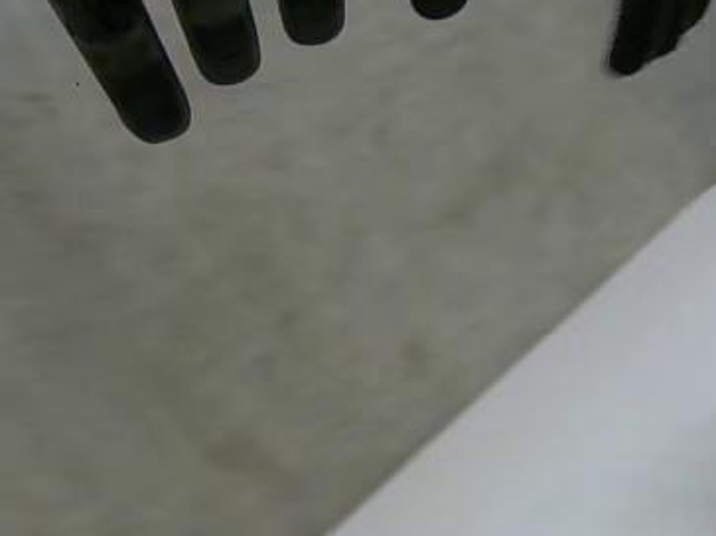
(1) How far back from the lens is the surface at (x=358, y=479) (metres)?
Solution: 0.682 m
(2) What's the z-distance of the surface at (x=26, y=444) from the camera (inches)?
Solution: 23.8 in
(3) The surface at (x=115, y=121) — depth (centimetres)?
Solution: 66.3 cm
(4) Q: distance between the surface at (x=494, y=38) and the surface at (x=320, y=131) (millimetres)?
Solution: 223 mm
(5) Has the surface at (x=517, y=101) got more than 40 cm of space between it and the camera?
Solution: yes
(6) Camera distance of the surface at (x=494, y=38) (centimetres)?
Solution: 80.2 cm
